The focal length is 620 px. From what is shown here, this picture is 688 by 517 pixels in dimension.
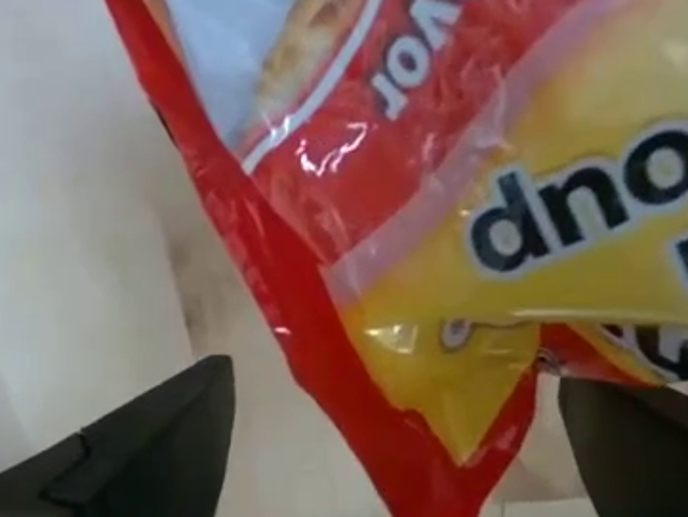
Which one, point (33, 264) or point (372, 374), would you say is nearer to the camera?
point (372, 374)

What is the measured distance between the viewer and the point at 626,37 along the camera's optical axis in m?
0.050

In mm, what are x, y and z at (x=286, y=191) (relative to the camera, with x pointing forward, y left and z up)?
(63, 6, 7)

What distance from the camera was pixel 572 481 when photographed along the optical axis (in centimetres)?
13.6

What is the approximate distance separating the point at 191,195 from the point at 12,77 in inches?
1.41

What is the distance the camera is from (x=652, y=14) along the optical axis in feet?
0.161

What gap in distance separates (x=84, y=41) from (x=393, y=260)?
7.5 cm

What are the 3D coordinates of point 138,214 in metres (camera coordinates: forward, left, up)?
(0.115, 0.038, 0.008)

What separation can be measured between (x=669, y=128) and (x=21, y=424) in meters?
0.136

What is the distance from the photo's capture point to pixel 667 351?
5.8 centimetres

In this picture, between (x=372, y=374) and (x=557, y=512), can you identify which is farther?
(x=557, y=512)

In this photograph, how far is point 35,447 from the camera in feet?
0.446

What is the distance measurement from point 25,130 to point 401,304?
8.4cm

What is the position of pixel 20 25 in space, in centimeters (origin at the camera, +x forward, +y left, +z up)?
(10.4, 5.4, 3.9)

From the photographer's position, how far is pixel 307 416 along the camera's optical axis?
0.131m

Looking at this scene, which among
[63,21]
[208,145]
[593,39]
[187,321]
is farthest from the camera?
[187,321]

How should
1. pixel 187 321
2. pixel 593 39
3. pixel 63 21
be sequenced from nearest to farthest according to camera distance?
pixel 593 39 → pixel 63 21 → pixel 187 321

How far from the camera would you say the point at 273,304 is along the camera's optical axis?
7.3 centimetres

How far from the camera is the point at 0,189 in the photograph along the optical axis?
0.114 meters

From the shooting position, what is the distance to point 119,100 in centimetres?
10.8

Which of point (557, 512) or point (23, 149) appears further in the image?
point (557, 512)

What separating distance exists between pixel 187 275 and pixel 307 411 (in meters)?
0.038

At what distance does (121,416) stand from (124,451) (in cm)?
1.0
